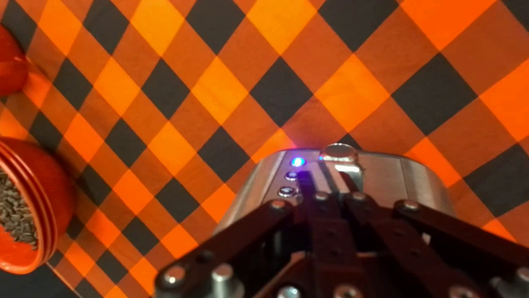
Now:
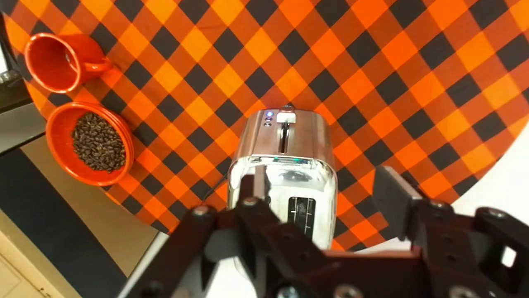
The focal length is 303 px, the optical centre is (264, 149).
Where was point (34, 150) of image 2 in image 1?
hidden
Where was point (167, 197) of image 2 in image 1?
[134, 288]
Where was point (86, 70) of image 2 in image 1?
out of view
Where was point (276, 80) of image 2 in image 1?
[316, 90]
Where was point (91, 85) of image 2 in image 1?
[14, 103]
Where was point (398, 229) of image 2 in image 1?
on the gripper
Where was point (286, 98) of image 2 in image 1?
[338, 126]
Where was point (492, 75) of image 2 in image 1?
out of view
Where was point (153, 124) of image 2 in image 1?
[103, 169]
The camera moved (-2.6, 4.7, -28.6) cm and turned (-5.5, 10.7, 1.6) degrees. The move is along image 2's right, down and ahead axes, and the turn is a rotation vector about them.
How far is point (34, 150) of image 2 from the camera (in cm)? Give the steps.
In image 1: hidden, so can't triangulate
Estimated depth ≈ 90.4 cm
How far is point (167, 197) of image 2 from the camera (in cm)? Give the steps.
In image 1: (134, 288)
Lens distortion: small
Corrected for the turn = (134, 288) rotated by (5.5, -10.7, -1.6) degrees = (72, 271)
Shift in x = 72 − 167 = -95 px
Pixels from centre = 72 − 264 = -192 px
Depth = (focal length × move right − pixels from centre × move ahead) / shift = (303 × (-2.6) − (-192) × (-28.6)) / (-95) = (-787.8 − 5491.2) / (-95) = -6279 / (-95) = 66.1 cm
